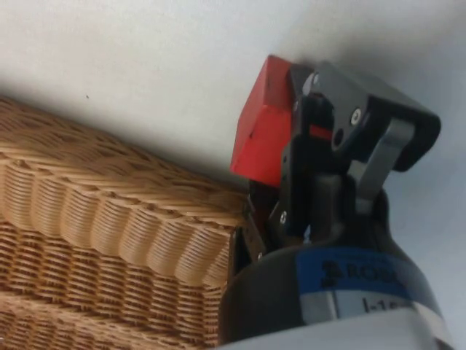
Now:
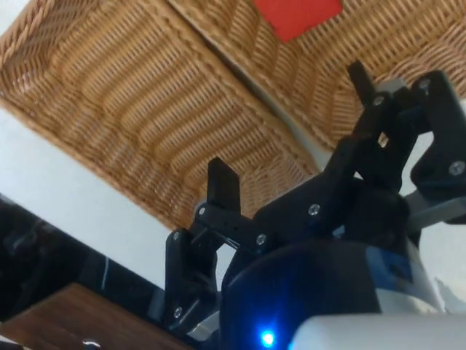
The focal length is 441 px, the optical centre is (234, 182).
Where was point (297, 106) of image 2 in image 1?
[155, 332]
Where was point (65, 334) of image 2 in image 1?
out of view
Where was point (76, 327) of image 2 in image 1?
out of view
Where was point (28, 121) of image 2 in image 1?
out of view
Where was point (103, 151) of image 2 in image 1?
out of view
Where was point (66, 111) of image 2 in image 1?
[21, 339]
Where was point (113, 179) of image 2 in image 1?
out of view
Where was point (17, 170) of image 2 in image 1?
out of view
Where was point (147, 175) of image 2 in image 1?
out of view
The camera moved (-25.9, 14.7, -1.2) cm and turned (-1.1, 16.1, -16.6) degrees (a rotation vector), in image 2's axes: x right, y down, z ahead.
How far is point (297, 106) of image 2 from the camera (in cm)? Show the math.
Match in image 1: (155, 332)
Lens distortion: small
With the camera's turn undone = (155, 332) rotated by (1.1, -16.1, 16.6) degrees = (-26, 288)
Disparity in x = -26 − 297 = -323 px
Pixels from centre = -26 − 234 = -260 px
Depth = (focal length × move right − pixels from centre × move ahead) / disparity = (441 × (-25.9) − (-260) × (-1.2)) / (-323) = (-11421.9 − 312) / (-323) = -11733.9 / (-323) = 36.3 cm
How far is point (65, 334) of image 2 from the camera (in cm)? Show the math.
Match in image 1: out of view, so can't triangulate
Depth by eye ≈ 99.9 cm
